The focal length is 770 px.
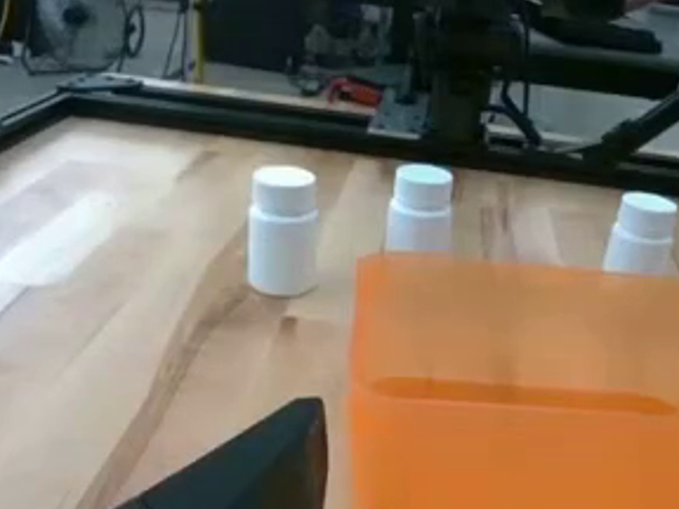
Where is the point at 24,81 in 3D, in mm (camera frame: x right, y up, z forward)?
(-1248, 694, 3348)

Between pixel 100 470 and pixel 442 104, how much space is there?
479mm

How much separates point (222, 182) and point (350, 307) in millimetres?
209

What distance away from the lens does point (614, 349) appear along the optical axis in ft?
1.24

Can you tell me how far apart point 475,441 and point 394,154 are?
1.551 feet

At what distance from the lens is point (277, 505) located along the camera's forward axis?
8.4 centimetres

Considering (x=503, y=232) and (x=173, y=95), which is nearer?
(x=503, y=232)

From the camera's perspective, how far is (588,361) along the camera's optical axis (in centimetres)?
38.3

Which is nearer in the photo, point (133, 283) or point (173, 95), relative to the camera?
point (133, 283)

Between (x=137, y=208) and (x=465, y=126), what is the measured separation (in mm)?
307

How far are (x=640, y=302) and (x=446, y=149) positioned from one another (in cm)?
37.4

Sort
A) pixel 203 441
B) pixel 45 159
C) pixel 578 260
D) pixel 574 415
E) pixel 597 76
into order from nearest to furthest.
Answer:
pixel 574 415, pixel 203 441, pixel 578 260, pixel 45 159, pixel 597 76

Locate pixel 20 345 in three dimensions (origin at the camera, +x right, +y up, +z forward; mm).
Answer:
(-154, -45, 398)

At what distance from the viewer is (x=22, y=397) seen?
0.36m

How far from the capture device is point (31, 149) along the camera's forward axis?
649 mm

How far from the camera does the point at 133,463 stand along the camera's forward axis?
12.74 inches

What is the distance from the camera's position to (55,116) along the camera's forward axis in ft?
2.39

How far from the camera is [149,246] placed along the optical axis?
1.660 ft

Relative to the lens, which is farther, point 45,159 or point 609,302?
point 45,159

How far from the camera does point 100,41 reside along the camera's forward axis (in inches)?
132.53

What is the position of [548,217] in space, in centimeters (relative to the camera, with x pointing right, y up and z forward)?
(17.2, 3.0, 61.3)

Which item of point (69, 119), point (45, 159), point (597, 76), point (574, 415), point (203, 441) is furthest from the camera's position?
point (597, 76)
